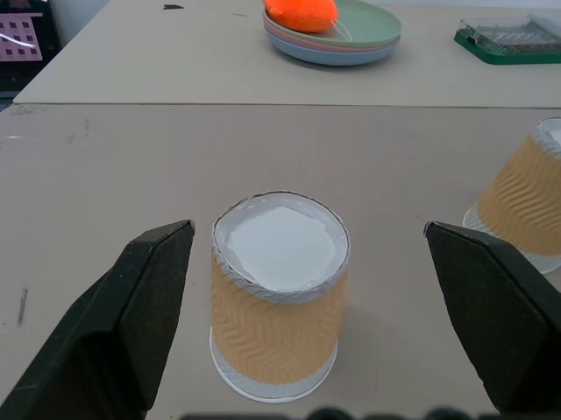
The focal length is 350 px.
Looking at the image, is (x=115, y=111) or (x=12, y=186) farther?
(x=115, y=111)

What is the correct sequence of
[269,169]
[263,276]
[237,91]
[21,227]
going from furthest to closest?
[237,91], [269,169], [21,227], [263,276]

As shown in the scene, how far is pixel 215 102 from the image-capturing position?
36.9 centimetres

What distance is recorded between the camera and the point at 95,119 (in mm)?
338

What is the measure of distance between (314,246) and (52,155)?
270 mm

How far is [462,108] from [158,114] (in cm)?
32.8

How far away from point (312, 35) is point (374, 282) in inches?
14.34

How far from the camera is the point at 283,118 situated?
35.2cm

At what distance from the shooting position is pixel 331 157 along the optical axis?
308 mm

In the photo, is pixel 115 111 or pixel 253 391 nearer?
pixel 253 391

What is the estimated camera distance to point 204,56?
0.454 metres

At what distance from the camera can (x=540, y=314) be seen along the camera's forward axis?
0.198ft

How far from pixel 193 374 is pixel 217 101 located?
0.933ft

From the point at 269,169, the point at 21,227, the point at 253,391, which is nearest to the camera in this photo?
the point at 253,391

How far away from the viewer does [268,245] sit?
0.441ft

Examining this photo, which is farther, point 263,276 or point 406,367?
point 406,367

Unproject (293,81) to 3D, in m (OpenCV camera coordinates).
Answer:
(0.015, -0.154, 0.411)

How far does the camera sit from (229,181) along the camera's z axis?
280 mm

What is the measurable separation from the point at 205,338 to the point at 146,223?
0.326ft

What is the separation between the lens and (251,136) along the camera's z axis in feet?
1.067

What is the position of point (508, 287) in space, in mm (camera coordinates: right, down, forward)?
(45, 15, 67)

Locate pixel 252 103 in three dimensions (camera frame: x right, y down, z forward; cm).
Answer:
(-2.9, -11.5, 37.0)

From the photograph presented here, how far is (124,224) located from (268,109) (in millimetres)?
194
